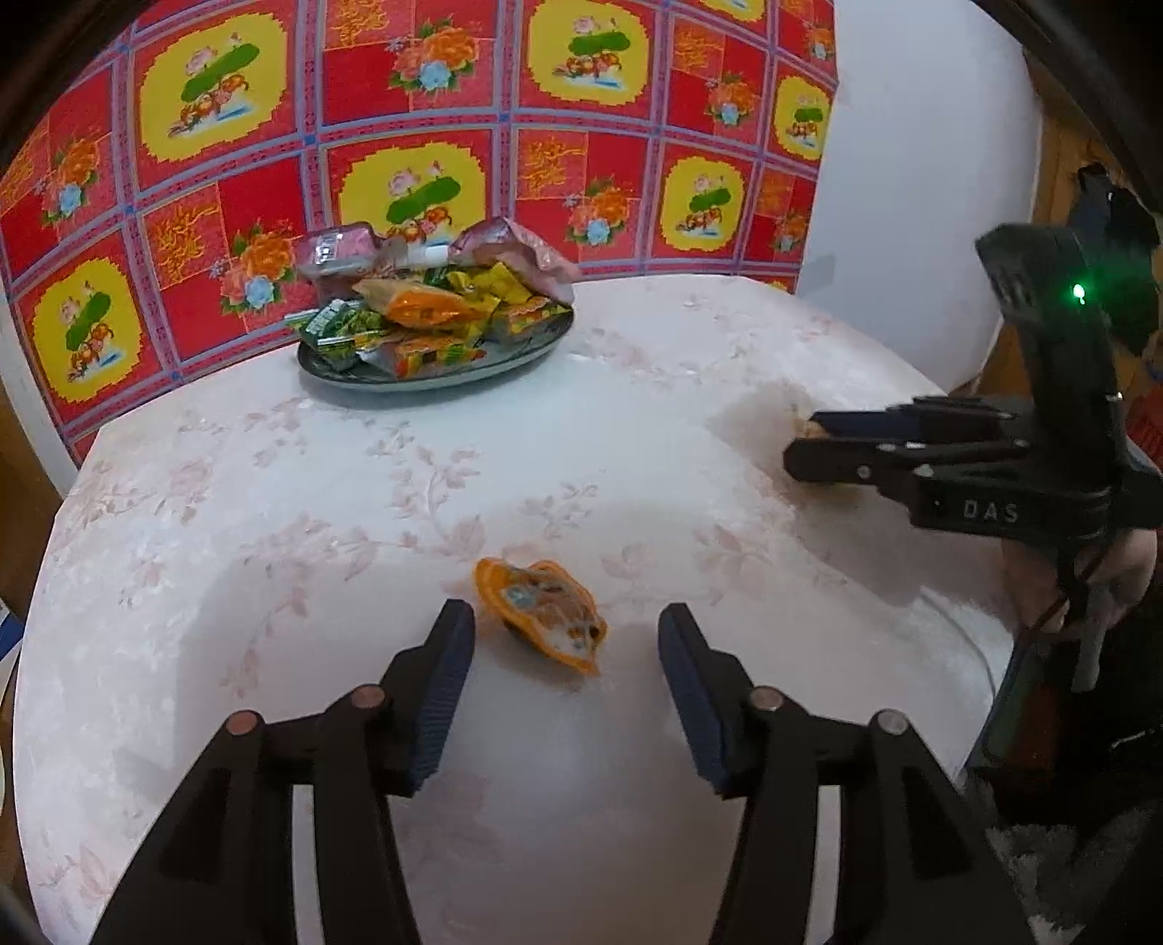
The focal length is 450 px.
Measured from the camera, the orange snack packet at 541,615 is 0.110 metres away.
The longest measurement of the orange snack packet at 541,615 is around 0.040 metres.
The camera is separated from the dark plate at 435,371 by 0.210 metres.
